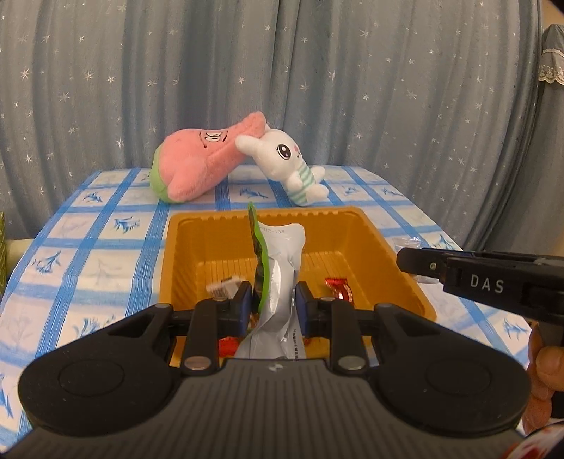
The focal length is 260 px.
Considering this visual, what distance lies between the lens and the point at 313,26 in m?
0.536

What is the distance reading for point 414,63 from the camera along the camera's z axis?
24.37 inches

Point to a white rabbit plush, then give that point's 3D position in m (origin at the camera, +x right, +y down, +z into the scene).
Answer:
(285, 162), at (0.018, -0.103, 0.438)

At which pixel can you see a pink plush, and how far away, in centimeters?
[201, 166], 42.0 centimeters

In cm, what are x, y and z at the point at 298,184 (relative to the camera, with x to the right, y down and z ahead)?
(4.2, -6.9, 46.0)

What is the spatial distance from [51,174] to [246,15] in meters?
0.706

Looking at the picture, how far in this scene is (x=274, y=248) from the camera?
0.508 feet

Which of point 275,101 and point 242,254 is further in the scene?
point 275,101

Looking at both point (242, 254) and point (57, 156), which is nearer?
point (242, 254)

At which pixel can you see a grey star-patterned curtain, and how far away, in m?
[317,70], 0.593 m

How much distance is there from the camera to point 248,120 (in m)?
0.441

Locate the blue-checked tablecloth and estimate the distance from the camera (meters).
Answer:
[105, 254], 0.333 meters

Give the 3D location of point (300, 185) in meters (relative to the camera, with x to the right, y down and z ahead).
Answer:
(0.046, -0.068, 0.461)

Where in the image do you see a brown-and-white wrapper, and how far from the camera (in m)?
[224, 286], 0.288 m

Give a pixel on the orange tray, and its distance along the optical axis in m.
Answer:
[390,262], 0.294 m

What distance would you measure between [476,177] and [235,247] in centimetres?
108.8

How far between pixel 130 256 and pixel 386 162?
79.7 cm

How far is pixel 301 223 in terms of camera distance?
357mm

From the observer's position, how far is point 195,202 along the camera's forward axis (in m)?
0.484

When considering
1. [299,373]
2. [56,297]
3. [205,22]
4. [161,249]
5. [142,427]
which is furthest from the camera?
[205,22]

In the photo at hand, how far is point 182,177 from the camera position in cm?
39.8

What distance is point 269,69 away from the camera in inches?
21.86

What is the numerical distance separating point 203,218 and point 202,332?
26.1 cm
